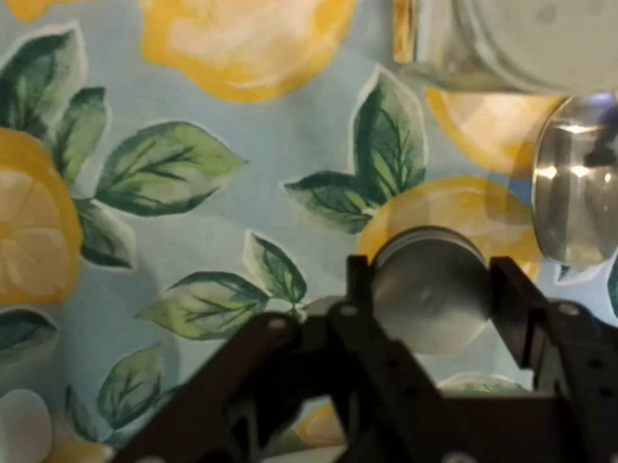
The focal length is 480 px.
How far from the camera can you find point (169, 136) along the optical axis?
183mm

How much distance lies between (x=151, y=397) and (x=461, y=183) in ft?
0.541

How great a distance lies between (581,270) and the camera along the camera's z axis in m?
0.188

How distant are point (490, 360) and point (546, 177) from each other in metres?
0.087

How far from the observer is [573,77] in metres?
0.072

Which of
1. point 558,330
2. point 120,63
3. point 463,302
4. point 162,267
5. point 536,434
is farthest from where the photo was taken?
point 162,267

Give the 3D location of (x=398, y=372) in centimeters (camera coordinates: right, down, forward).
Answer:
(1.8, 2.8, 9.2)

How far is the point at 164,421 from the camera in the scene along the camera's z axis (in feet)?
0.292

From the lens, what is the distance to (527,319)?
0.129 metres

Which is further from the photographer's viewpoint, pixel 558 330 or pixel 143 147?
pixel 143 147

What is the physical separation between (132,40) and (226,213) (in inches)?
2.73

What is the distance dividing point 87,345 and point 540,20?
0.691 feet

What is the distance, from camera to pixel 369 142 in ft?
0.583

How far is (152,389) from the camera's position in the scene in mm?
220

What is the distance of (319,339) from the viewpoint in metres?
0.121

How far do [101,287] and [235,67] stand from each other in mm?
107

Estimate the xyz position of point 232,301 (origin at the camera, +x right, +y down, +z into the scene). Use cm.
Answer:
(-3.2, 3.0, 20.4)

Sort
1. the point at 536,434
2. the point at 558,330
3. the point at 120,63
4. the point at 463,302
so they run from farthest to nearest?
the point at 120,63, the point at 463,302, the point at 558,330, the point at 536,434

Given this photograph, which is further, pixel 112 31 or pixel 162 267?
pixel 162 267

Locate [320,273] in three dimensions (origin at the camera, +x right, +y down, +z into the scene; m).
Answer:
(0.005, 0.017, 0.196)

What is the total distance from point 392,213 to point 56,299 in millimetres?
144

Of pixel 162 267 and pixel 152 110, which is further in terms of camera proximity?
pixel 162 267

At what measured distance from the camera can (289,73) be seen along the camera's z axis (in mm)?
172
